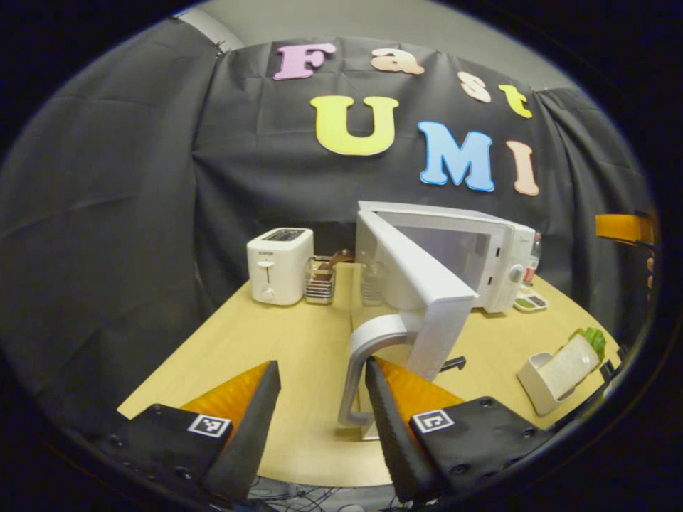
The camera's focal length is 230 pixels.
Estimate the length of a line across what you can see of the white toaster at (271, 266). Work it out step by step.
Actual span ≈ 14.2 cm
Edges: (248, 266), (304, 266)
Span in pixels = 304 - 248 = 56 px
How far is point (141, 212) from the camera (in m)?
0.56
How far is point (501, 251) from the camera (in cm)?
41.6
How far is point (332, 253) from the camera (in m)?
0.90
